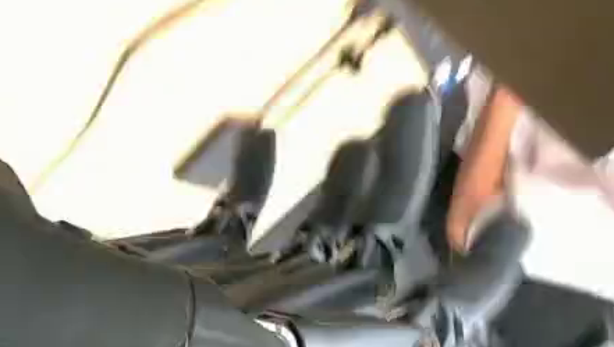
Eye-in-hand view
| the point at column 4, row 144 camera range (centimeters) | 39.3 |
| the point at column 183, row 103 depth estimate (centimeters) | 45.6 |
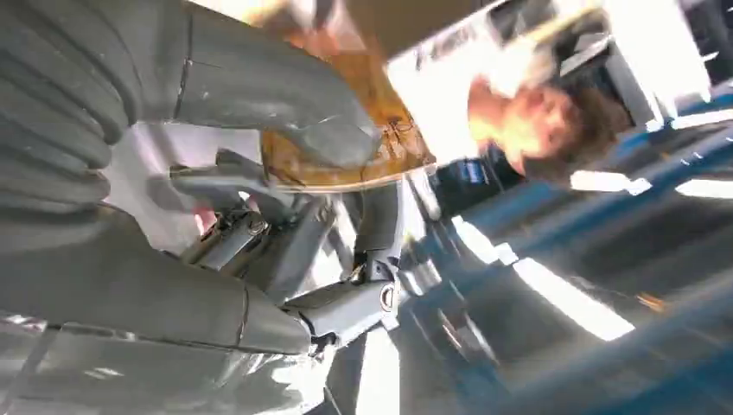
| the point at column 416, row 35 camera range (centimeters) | 26.4 |
